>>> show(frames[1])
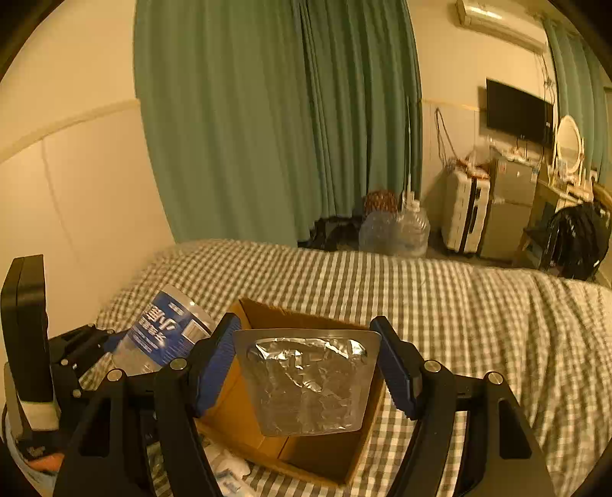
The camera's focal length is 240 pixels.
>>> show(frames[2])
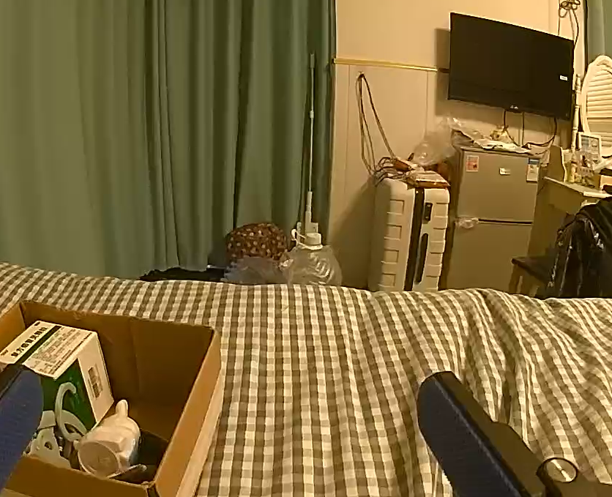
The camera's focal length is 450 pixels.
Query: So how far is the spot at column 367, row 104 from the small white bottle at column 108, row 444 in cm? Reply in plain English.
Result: The spot at column 367, row 104 and the small white bottle at column 108, row 444 sit about 208.0 centimetres from each other.
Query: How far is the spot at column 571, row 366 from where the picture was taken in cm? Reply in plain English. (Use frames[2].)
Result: The spot at column 571, row 366 appears at a camera distance of 44.4 centimetres.
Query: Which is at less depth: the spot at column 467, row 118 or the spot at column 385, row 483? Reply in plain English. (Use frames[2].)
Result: Weighing the spot at column 467, row 118 against the spot at column 385, row 483 for camera distance, the nearer is the spot at column 385, row 483.
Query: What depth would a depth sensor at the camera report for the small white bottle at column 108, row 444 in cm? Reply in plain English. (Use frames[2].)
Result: Seen from the camera, the small white bottle at column 108, row 444 lies at a depth of 29.6 centimetres.
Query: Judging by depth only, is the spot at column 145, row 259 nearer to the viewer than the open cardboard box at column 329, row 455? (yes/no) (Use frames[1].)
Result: No
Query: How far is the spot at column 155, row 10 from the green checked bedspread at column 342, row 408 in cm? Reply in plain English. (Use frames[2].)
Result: Taking depth into account, the spot at column 155, row 10 and the green checked bedspread at column 342, row 408 are 218.8 centimetres apart.
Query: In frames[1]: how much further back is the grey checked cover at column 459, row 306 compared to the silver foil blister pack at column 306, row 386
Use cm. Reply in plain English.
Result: The front-to-back separation from the silver foil blister pack at column 306, row 386 back to the grey checked cover at column 459, row 306 is 25.6 centimetres.
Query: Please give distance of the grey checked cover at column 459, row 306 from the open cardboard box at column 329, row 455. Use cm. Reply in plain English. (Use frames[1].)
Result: The vector from the grey checked cover at column 459, row 306 to the open cardboard box at column 329, row 455 has a length of 32.7 centimetres.
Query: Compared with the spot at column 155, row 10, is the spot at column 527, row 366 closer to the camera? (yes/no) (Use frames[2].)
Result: Yes
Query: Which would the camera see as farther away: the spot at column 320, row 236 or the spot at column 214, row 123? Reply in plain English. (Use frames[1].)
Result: Of the pair the spot at column 320, row 236 and the spot at column 214, row 123, the one farther out is the spot at column 320, row 236.
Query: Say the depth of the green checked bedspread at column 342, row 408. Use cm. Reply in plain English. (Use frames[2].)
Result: The camera sees the green checked bedspread at column 342, row 408 at a depth of 43.6 centimetres.
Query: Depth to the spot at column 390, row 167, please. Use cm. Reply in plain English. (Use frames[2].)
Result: The photo places the spot at column 390, row 167 at a depth of 208.3 centimetres.
